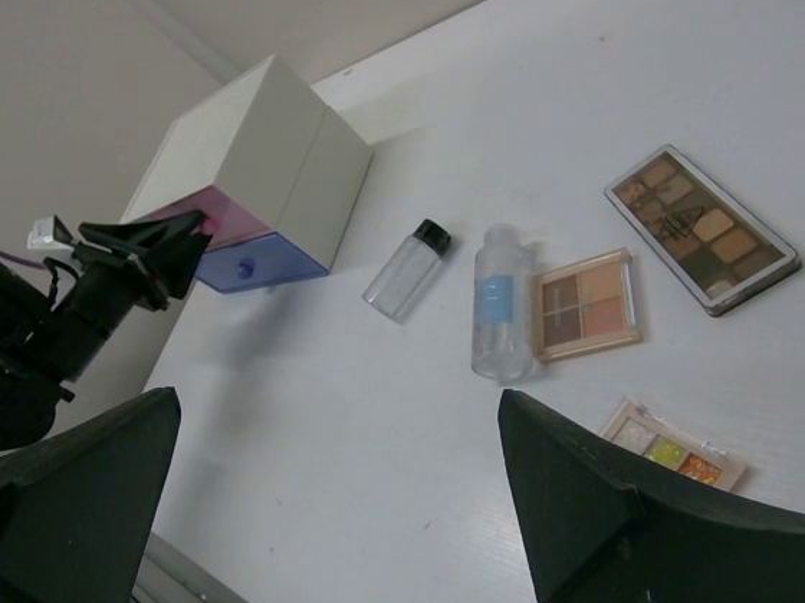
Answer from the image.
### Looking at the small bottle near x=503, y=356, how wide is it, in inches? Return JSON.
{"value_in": 1.4}

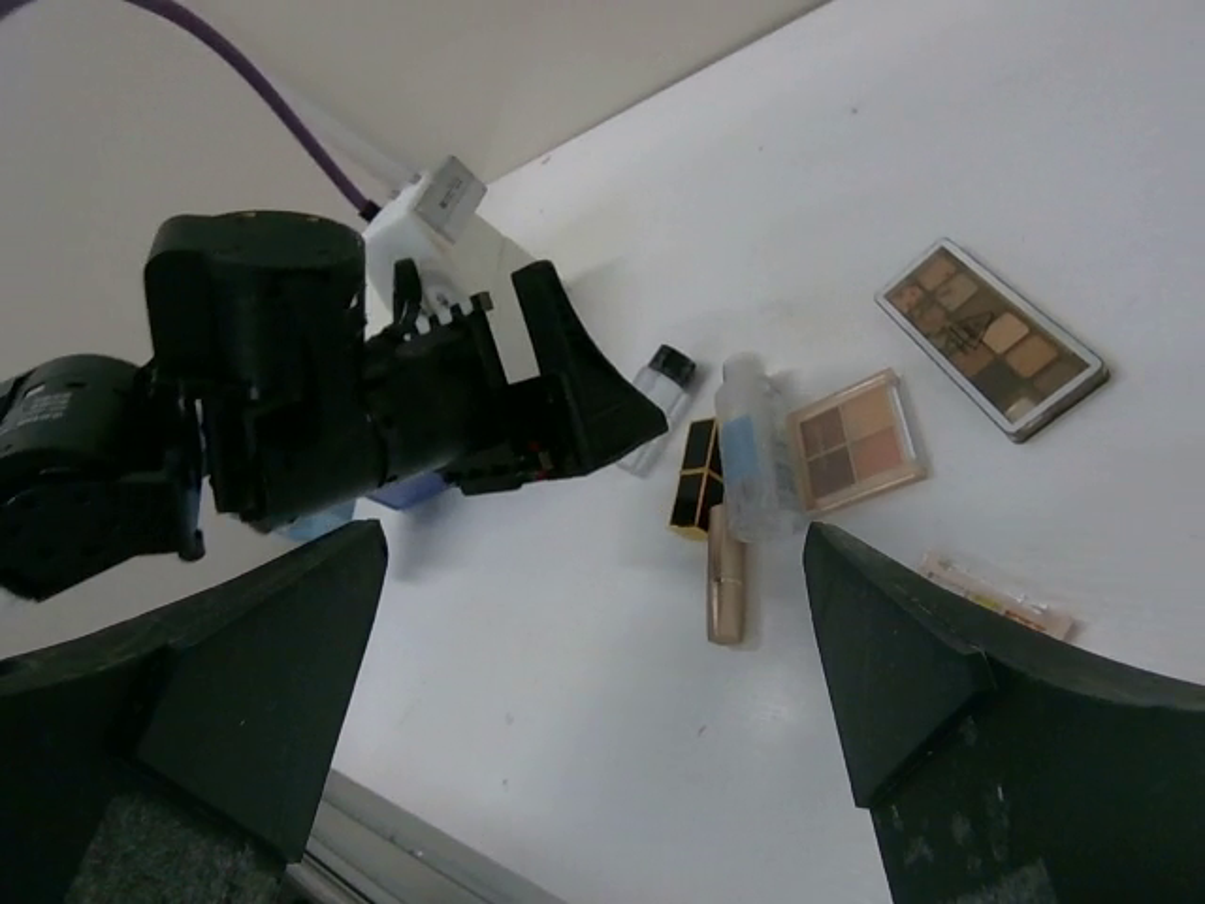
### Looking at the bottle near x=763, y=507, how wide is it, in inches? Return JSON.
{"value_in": 1.4}

